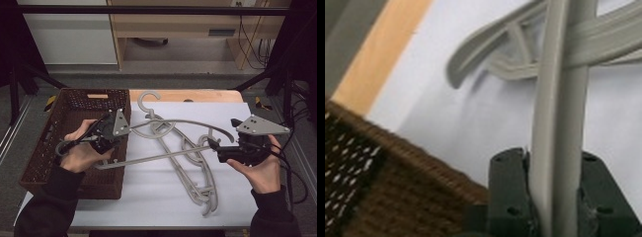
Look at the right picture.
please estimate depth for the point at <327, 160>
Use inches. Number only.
14.1

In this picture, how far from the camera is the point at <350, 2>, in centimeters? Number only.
164.9

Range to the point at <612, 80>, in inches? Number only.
12.4

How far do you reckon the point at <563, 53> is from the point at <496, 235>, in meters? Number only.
0.042

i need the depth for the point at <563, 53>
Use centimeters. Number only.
9.2

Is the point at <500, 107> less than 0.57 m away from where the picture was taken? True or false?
True.

